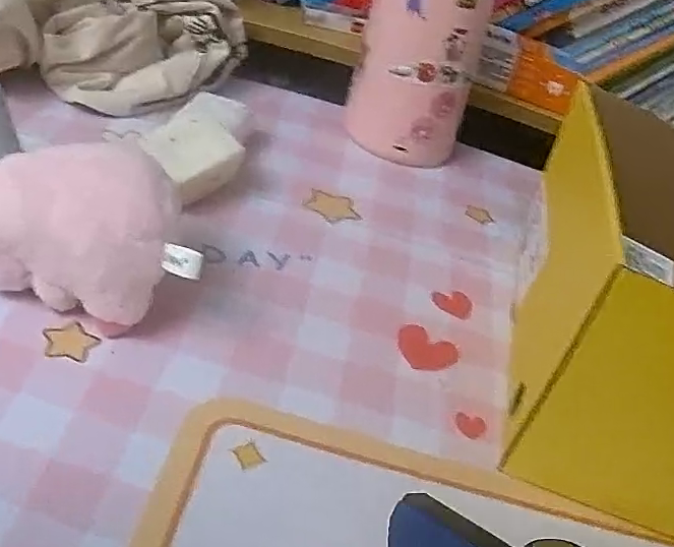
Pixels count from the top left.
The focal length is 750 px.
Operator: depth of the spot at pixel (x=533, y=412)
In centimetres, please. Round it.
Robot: ~32 centimetres
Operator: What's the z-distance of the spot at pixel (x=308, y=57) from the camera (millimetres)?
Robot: ~712 millimetres
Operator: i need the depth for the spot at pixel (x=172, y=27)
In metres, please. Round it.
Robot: ~0.55 metres
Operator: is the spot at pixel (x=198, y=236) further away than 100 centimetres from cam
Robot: no
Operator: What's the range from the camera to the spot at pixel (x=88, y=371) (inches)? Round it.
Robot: ~13 inches
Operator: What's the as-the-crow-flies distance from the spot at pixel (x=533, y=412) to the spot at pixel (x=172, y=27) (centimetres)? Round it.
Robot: ~40 centimetres
